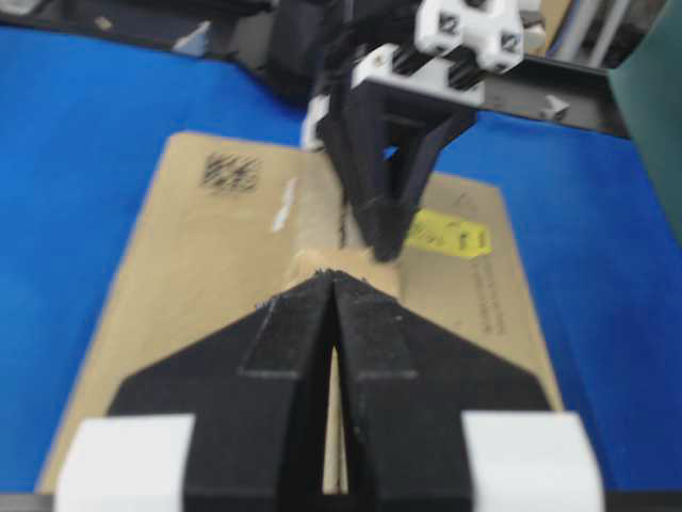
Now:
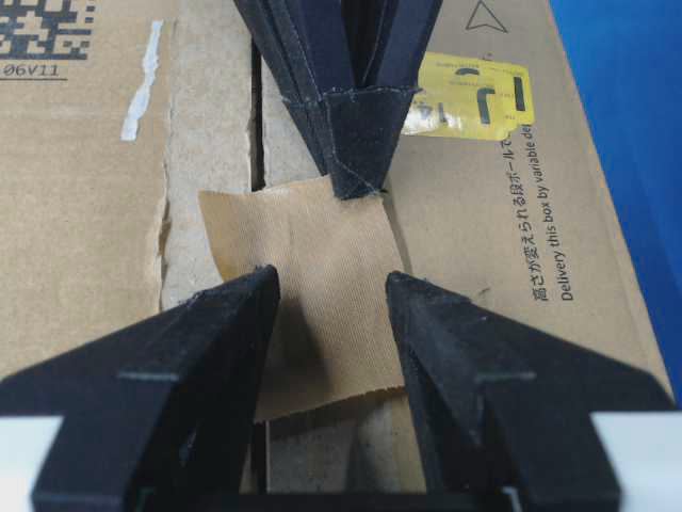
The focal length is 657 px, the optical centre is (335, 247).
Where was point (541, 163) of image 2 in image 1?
[492, 272]
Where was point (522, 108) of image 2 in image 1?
[484, 246]
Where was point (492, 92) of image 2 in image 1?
[467, 236]
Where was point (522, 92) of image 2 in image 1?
[484, 239]
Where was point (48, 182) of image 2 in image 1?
[235, 243]
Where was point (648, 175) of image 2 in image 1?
[573, 327]
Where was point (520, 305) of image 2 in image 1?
[476, 332]
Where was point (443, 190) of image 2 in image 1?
[438, 275]
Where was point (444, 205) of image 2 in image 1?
[438, 282]
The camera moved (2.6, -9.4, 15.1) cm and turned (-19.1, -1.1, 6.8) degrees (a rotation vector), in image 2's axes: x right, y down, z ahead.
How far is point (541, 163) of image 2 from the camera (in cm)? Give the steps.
Match in image 1: (492, 272)
Lens distortion: small
With the camera's turn undone = (492, 272) rotated by (19.1, 1.1, -6.8) degrees = (502, 26)
Shift in y = 26 - 163 = -137 px
Pixels from centre = 26 - 247 = -221 px
Depth = (focal length * move down - pixels from centre * move ahead) / shift = (657 * (-9.4) - (-221) * 15.1) / (-137) = (-6175.8 - (-3337.1)) / (-137) = -2838.7 / (-137) = 20.7 cm
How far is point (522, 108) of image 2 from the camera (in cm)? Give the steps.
Match in image 1: (484, 246)
Lens distortion: small
With the camera's turn undone = (484, 246) rotated by (19.1, 1.1, -6.8) degrees = (492, -2)
Shift in y = -2 - 108 = -110 px
Pixels from centre = -2 - 247 = -249 px
Depth = (focal length * move down - pixels from centre * move ahead) / shift = (657 * (-9.4) - (-249) * 15.1) / (-110) = (-6175.8 - (-3759.9)) / (-110) = -2415.9 / (-110) = 22.0 cm
